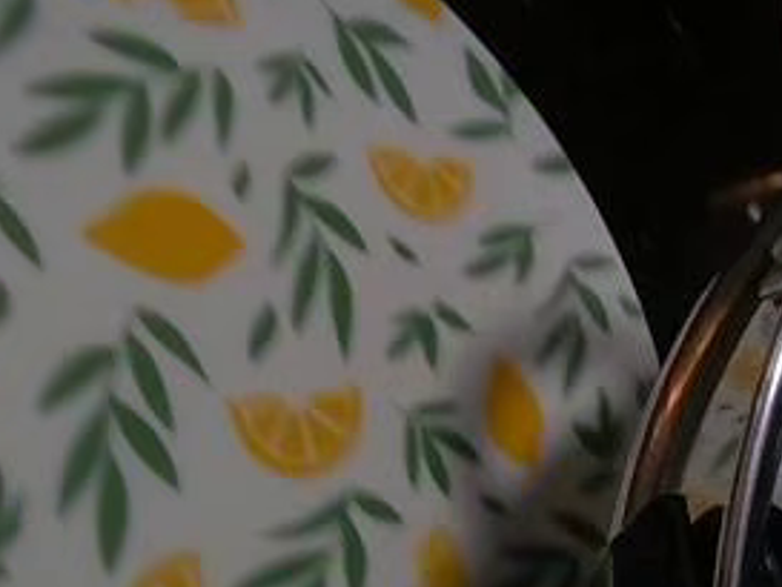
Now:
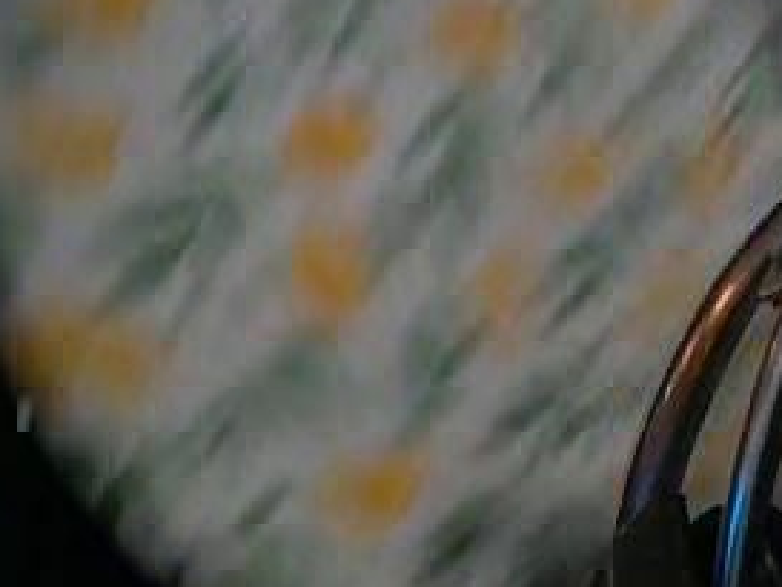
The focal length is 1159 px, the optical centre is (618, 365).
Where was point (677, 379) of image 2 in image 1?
on the gripper
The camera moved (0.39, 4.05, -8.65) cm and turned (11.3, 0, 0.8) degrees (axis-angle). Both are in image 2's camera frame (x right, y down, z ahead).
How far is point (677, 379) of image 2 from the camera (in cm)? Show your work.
Same point in image 1: it moves with the camera, so can't triangulate
Estimated depth: about 12.1 cm
